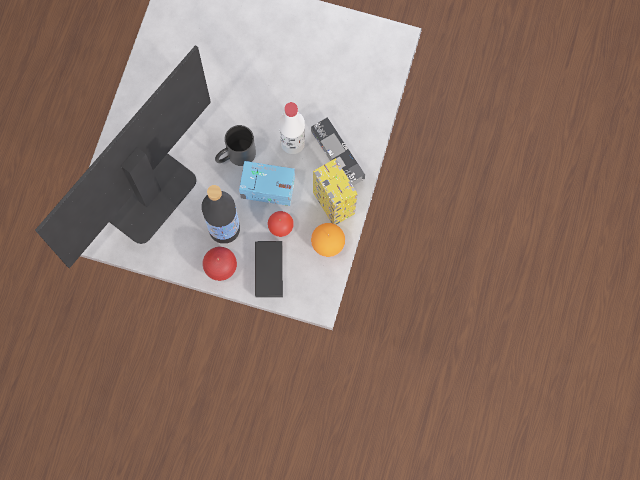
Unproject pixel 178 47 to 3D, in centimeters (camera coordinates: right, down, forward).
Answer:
(-35.5, -48.4, 291.1)

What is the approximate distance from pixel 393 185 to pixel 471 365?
63.7 cm

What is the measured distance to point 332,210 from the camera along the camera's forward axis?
268.9cm

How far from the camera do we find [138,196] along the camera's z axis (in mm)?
2734

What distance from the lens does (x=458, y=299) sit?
3.69 metres

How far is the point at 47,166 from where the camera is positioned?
3798 millimetres

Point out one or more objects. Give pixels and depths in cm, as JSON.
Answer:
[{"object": "bottle", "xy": [292, 129], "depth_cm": 269.1}, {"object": "mug", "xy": [238, 146], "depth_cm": 284.1}]

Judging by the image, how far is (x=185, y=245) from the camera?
2.78m

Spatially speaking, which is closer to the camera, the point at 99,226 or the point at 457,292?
the point at 99,226

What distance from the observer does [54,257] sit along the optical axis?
3720mm

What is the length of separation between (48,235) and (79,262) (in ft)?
4.26

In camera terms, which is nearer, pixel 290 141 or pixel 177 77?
pixel 177 77

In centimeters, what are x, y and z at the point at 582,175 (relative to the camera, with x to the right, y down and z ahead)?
(86.1, -21.2, 380.1)

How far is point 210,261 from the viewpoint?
8.849 ft

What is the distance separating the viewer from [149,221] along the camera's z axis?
2785 mm

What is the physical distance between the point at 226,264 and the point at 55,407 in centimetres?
118.0

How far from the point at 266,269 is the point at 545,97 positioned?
60.38 inches
